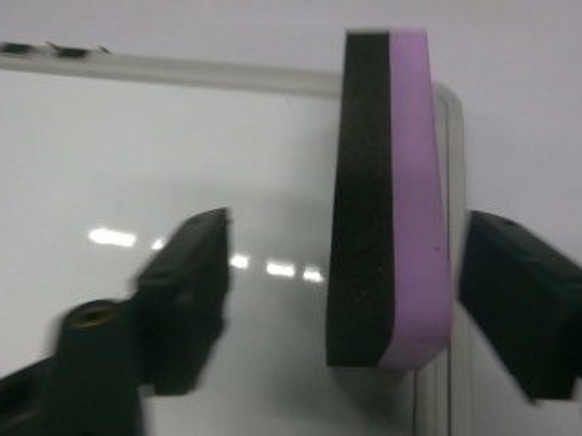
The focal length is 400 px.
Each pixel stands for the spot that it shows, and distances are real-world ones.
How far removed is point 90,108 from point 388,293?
0.573 feet

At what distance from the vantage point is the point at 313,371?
0.427 feet

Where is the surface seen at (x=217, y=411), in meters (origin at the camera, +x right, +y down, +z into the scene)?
(-0.023, 0.062, 0.126)

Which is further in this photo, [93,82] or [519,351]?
[93,82]

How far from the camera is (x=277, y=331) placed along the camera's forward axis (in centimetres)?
13.7

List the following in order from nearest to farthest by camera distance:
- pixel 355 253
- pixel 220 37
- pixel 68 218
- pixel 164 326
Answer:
pixel 164 326 < pixel 355 253 < pixel 68 218 < pixel 220 37

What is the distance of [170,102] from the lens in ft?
0.636

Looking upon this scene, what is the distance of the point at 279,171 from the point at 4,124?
138 millimetres

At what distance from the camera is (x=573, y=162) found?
0.568 feet

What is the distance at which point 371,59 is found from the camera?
13.1 centimetres

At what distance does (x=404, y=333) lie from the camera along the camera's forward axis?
0.091 m

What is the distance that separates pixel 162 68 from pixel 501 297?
19.2 cm

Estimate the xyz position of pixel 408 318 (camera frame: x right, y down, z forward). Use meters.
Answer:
(0.027, 0.023, 0.090)

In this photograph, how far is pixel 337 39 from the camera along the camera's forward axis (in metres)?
0.225

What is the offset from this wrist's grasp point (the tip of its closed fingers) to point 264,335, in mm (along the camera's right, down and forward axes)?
(-22, 34, 25)

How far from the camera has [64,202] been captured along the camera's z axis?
169mm

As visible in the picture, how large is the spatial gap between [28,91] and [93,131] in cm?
5.0

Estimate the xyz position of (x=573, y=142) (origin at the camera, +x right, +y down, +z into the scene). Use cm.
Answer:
(13.2, -3.5, 17.8)

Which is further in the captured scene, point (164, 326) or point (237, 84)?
point (237, 84)

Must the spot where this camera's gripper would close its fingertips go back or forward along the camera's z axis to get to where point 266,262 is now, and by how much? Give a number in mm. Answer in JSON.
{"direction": "forward", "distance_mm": 38}

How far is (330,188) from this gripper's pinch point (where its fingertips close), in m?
0.055

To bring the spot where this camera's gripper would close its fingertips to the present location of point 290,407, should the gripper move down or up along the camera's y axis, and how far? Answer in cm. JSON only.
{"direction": "down", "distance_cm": 5.4}

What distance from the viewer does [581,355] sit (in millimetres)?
65

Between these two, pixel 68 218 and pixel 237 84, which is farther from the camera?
pixel 237 84

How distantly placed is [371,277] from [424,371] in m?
0.054

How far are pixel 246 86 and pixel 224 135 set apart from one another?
0.032 m

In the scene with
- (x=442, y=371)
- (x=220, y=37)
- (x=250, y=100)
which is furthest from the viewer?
(x=220, y=37)
